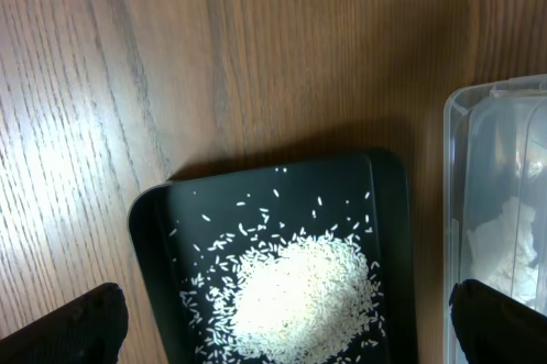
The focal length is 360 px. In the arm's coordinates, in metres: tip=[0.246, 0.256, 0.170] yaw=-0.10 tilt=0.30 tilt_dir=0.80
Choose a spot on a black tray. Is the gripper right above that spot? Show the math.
Black tray: at (336, 179)
Where the gripper would land: (241, 165)
Error right in the picture: about 0.074 m
Error up in the picture: about -0.013 m
Picture right, in the arm's axes = (cos(yaw), sin(yaw)) = (cos(-0.10), sin(-0.10)) = (0.995, -0.100)
Picture up, in the arm's axes = (-sin(yaw), cos(yaw)) = (0.100, 0.995)
Move = error right * picture right + error up * picture up = 0.074 * (0.995, -0.100) + (-0.013) * (0.100, 0.995) = (0.072, -0.020) m
Goal = tip + move = (0.246, 0.256) + (0.072, -0.020) = (0.318, 0.236) m
Distance to move = sqrt(0.072^2 + (-0.020)^2) = 0.075 m
Lined up (within 0.02 m)? 0.075 >= 0.02, so no
